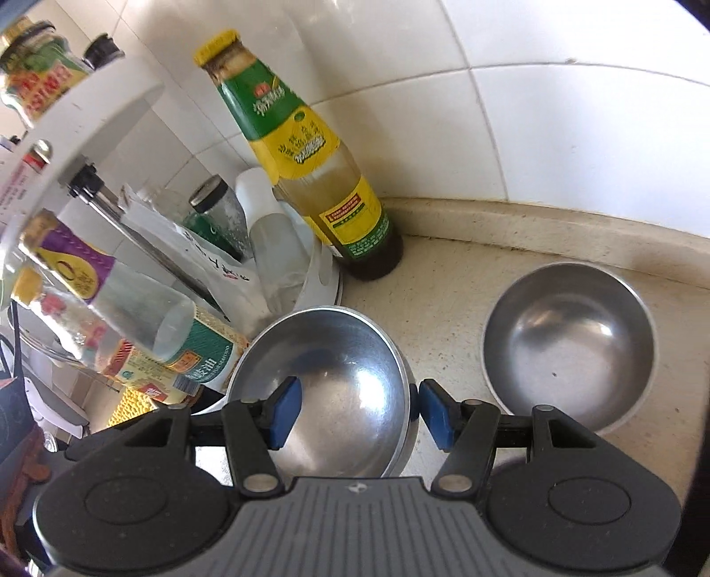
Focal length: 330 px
Which sits further from the lens, the spot at pixel [89, 283] or the spot at pixel [390, 313]?
It would be the spot at pixel [390, 313].
Report the depth value at the spot at pixel [238, 152]. (Unit: inches)
15.3 inches, roughly.
What is the distance between the camera and the spot at pixel [368, 542] (inches)?
I'd estimate 1.6 inches.
I'm checking: the spot at pixel [485, 175] further than 5.9 inches from the camera? True or false?
true
Estimate how far from the lens the spot at pixel [469, 552] is. (Unit: inches)
It's 1.5 inches away.
i need the depth for the spot at pixel [314, 382]
(Unit: inches)
I'd say 6.8 inches.
